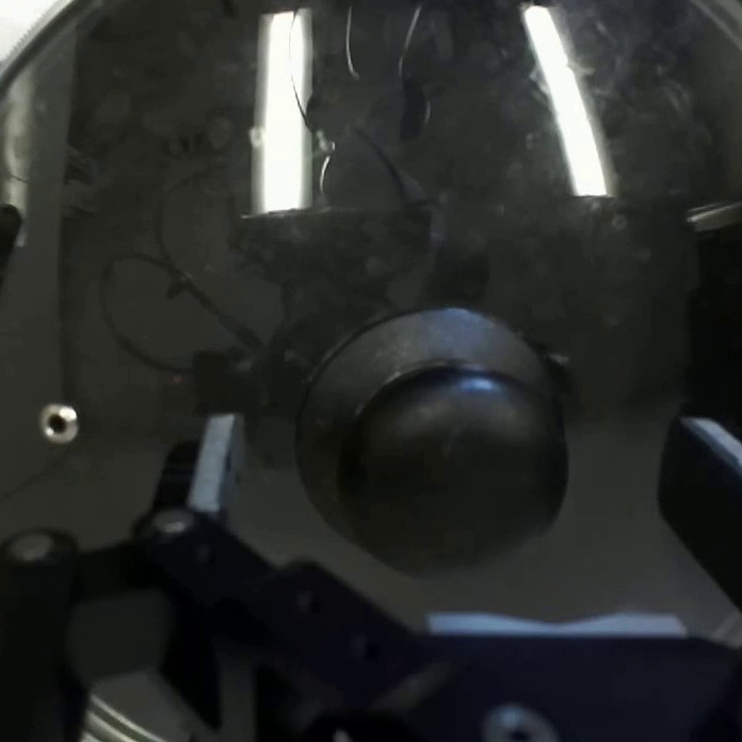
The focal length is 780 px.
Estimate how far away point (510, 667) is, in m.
0.090
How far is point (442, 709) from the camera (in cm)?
7.5
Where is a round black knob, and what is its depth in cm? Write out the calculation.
Pixel: (455, 450)
Opposite edges: (339, 481), (565, 454)
Size in pixels = √((565 - 339)² + (481 - 454)²) = 228 px
True size ≈ 4.3 cm
Distance from the camera = focal length × true size / size in pixels = 780 × 4.3 / 228 = 14.7 cm
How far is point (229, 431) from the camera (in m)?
0.146
